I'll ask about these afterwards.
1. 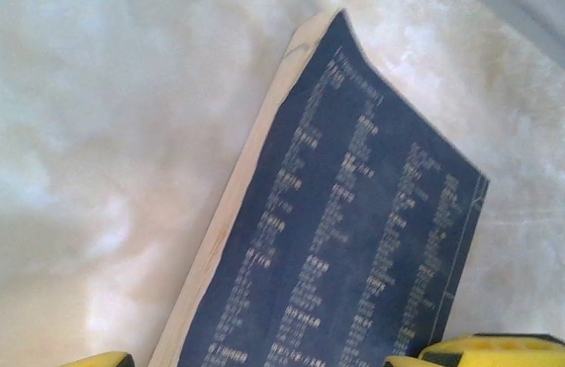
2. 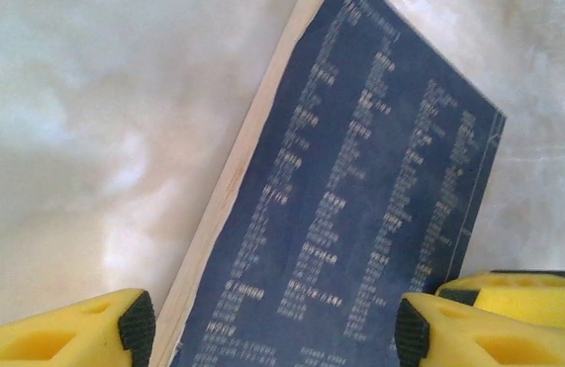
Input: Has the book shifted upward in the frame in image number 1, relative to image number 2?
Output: no
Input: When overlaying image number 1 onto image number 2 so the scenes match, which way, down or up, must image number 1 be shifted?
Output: up
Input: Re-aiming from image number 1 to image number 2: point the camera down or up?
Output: down
